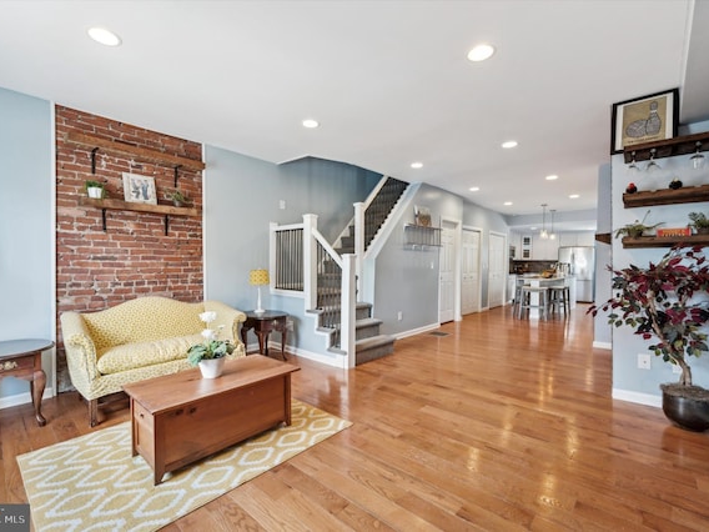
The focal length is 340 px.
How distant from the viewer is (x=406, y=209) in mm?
5567

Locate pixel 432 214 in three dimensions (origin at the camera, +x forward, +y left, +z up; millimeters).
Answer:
(6290, -1417, 946)

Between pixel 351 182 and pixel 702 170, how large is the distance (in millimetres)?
4615

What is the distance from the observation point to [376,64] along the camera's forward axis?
236 cm

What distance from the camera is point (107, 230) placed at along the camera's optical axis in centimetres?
332

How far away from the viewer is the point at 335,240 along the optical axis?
606 cm

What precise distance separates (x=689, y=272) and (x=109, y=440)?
168 inches

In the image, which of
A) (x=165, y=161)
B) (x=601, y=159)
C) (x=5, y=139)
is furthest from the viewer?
(x=601, y=159)

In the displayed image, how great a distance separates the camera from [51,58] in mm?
2288

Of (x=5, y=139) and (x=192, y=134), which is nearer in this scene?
(x=5, y=139)

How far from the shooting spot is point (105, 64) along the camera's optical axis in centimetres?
235

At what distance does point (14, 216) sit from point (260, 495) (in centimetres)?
305

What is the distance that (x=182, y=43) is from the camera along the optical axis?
211cm

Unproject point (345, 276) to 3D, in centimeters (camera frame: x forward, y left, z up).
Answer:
(399, 11, -12)

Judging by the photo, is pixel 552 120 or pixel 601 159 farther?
pixel 601 159

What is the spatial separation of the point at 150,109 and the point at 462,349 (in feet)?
15.5

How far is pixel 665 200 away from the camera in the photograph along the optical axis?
2.89 meters

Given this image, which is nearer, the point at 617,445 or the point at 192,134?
the point at 617,445

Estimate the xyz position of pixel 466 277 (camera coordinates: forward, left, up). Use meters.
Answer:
(7.93, -2.55, -0.27)

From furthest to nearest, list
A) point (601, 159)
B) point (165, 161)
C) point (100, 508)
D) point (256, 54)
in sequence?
point (601, 159) > point (165, 161) > point (256, 54) > point (100, 508)

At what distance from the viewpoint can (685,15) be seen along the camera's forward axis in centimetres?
189

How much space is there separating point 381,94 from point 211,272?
284 cm

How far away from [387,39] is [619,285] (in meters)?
2.59
